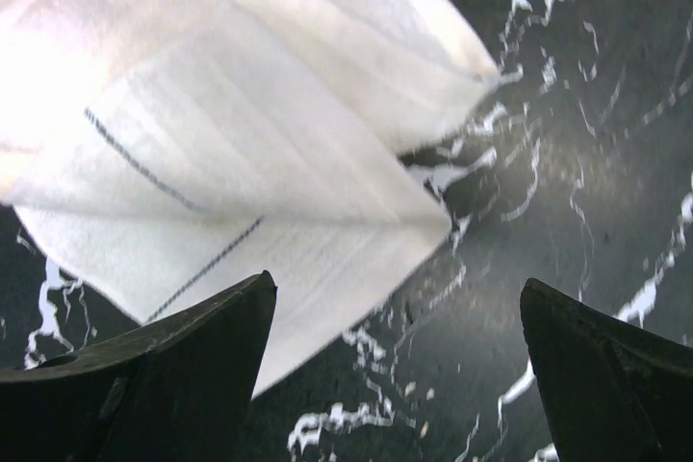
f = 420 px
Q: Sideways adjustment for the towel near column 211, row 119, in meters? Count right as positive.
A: -0.067
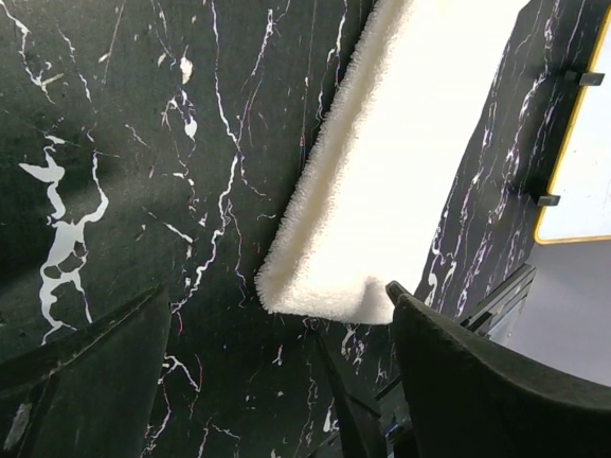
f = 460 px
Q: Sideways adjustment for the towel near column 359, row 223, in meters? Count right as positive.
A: 0.045
